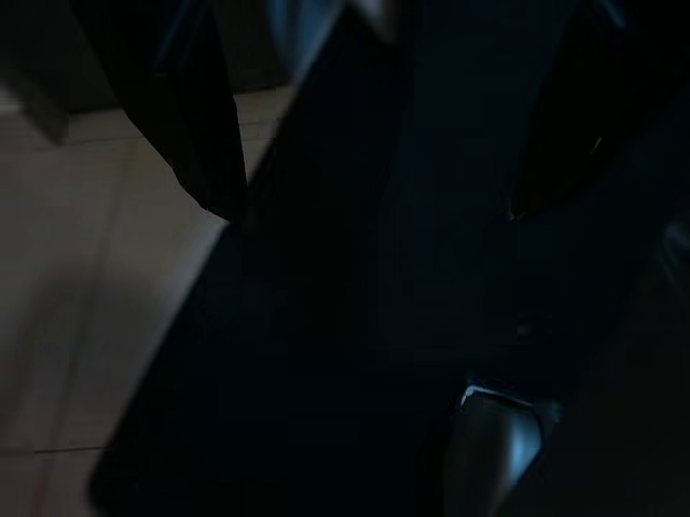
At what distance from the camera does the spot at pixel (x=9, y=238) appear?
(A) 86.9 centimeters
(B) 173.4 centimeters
A
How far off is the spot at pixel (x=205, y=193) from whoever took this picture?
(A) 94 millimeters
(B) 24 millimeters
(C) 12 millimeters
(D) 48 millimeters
A
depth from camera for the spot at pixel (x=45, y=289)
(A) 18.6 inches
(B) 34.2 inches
B
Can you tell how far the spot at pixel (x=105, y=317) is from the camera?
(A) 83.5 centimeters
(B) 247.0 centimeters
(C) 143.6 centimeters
A
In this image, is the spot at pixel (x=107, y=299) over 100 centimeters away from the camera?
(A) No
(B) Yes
A
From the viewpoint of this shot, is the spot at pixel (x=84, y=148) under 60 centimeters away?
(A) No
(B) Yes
A
